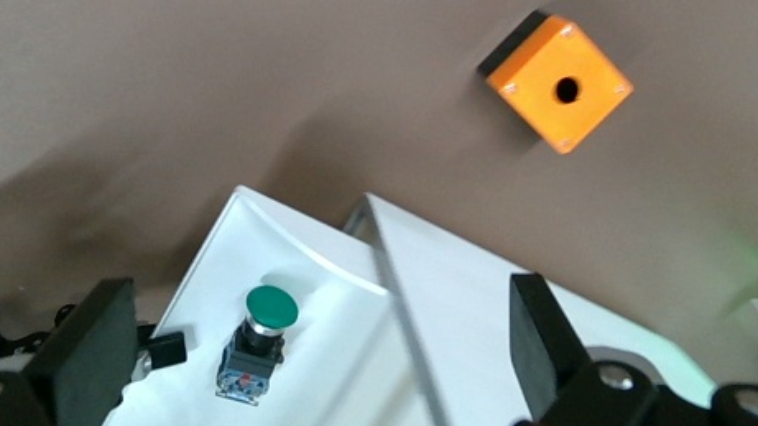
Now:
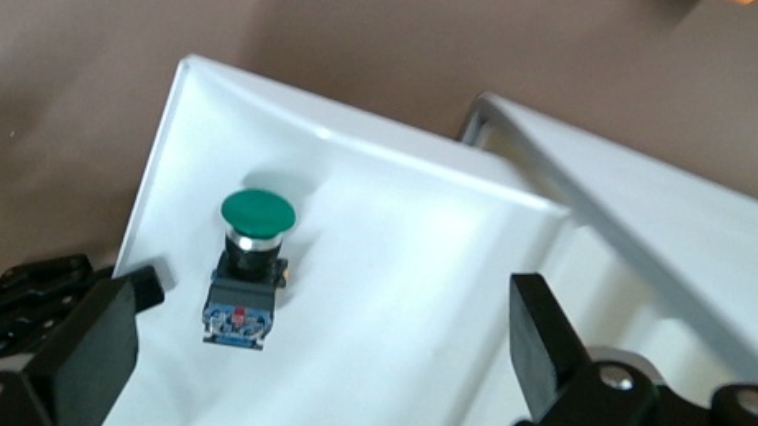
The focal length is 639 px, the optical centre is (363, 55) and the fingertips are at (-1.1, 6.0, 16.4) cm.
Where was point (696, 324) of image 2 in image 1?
[429, 400]
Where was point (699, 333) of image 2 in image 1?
[428, 405]
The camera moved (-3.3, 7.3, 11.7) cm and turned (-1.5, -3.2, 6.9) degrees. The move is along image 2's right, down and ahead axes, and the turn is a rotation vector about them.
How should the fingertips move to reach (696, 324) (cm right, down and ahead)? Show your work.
In image 1: (429, 400)
Lens distortion: small
With the camera's turn undone = (429, 400) rotated by (1.5, 3.2, -6.9) degrees = (504, 369)
Parallax in x = 504 - 696 = -192 px
Pixels from centre = 504 - 363 = 141 px
Depth = (focal length * move right - pixels from centre * move ahead) / parallax = (639 * (-3.3) - 141 * 11.7) / (-192) = (-2108.7 - 1649.7) / (-192) = -3758.4 / (-192) = 19.6 cm
Right of the camera ≈ 10.3 cm
Down from the camera ≈ 8.4 cm
Offset = (right, down, depth) - fingertips = (10.3, 8.4, 19.6) - (-1.1, 6.0, 16.4) = (11.4, 2.4, 3.2) cm
Between the fingers? no
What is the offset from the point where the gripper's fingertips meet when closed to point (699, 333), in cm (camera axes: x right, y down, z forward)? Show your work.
In image 1: (428, 405)
Lens distortion: small
With the camera's turn undone = (428, 405) rotated by (1.5, 3.2, -6.9) degrees = (504, 374)
Parallax in x = 504 - 699 = -195 px
Pixels from centre = 504 - 363 = 141 px
Depth = (focal length * move right - pixels from centre * move ahead) / parallax = (639 * (-3.3) - 141 * 11.7) / (-195) = (-2108.7 - 1649.7) / (-195) = -3758.4 / (-195) = 19.3 cm
Right of the camera ≈ 10.3 cm
Down from the camera ≈ 8.5 cm
Offset = (right, down, depth) - fingertips = (10.3, 8.5, 19.3) - (-1.1, 6.0, 16.4) = (11.4, 2.5, 2.9) cm
Between the fingers? no
